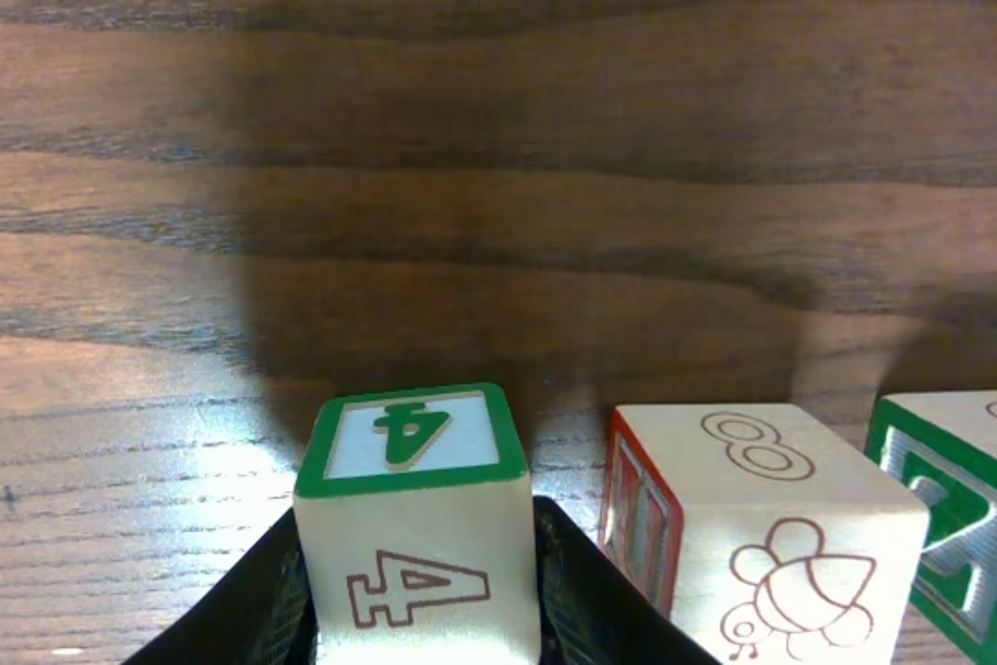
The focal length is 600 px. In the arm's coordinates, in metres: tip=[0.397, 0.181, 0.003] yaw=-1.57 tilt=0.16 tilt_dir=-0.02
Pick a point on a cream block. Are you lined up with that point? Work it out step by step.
Cream block: at (416, 518)
Spot straight below the gripper: (412, 550)
Offset right in the image ≈ 0.001 m
Offset up in the image ≈ 0.017 m
Image right, in the arm's axes = (cos(yaw), sin(yaw)) = (cos(-1.57), sin(-1.57)) = (0.001, -1.000)
Image up, in the arm's axes = (-sin(yaw), cos(yaw)) = (1.000, 0.001)
Move = offset right × image right + offset up × image up = 0.001 × (0.001, -1.000) + 0.017 × (1.000, 0.001) = (0.017, -0.001) m
Target = tip + move = (0.397, 0.181) + (0.017, -0.001) = (0.414, 0.180) m
Length of the move = √(0.017² + (-0.001)²) = 0.017 m
Lined up (within 0.02 m)? 0.017 < 0.02, so yes
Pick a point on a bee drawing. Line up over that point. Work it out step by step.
Bee drawing: at (804, 590)
Spot straight below the gripper: (412, 550)
Offset right in the image ≈ 0.051 m
Offset up in the image ≈ 0.007 m (measured parallel to the ground, though from here the point appears below the landing spot)
Image right, in the arm's axes = (cos(yaw), sin(yaw)) = (cos(-1.57), sin(-1.57)) = (0.001, -1.000)
Image up, in the arm's axes = (-sin(yaw), cos(yaw)) = (1.000, 0.001)
Move = offset right × image right + offset up × image up = 0.051 × (0.001, -1.000) + 0.007 × (1.000, 0.001) = (0.007, -0.051) m
Target = tip + move = (0.397, 0.181) + (0.007, -0.051) = (0.404, 0.130) m
Length of the move = √(0.007² + (-0.051)²) = 0.051 m
Lined up before moving (within 0.02 m)? 0.051 ≥ 0.02, so no
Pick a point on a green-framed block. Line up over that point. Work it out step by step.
Green-framed block: at (959, 499)
Spot straight below the gripper: (412, 550)
Offset right in the image ≈ 0.078 m
Offset up in the image ≈ 0.013 m
Image right, in the arm's axes = (cos(yaw), sin(yaw)) = (cos(-1.57), sin(-1.57)) = (0.001, -1.000)
Image up, in the arm's axes = (-sin(yaw), cos(yaw)) = (1.000, 0.001)
Move = offset right × image right + offset up × image up = 0.078 × (0.001, -1.000) + 0.013 × (1.000, 0.001) = (0.013, -0.078) m
Target = tip + move = (0.397, 0.181) + (0.013, -0.078) = (0.410, 0.103) m
Length of the move = √(0.013² + (-0.078)²) = 0.079 m
Lined up before moving (within 0.02 m)? 0.079 ≥ 0.02, so no
